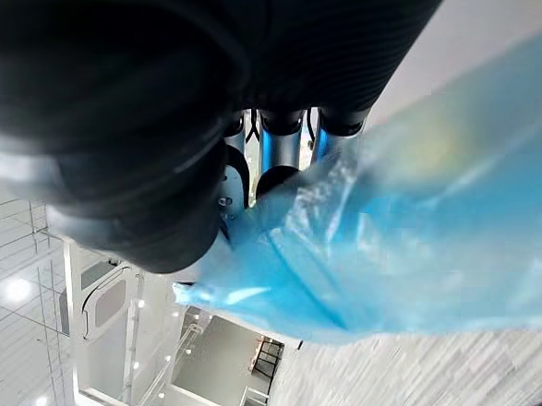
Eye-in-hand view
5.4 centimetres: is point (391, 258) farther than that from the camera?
Yep

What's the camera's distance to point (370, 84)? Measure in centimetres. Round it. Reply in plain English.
It's 6 centimetres away.

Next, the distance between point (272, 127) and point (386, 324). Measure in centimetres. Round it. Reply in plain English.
I get 9 centimetres.

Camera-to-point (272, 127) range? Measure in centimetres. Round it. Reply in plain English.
Close to 11 centimetres.

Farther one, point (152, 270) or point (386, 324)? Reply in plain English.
It's point (386, 324).

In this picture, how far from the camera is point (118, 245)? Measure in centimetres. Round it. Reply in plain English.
Close to 7 centimetres.

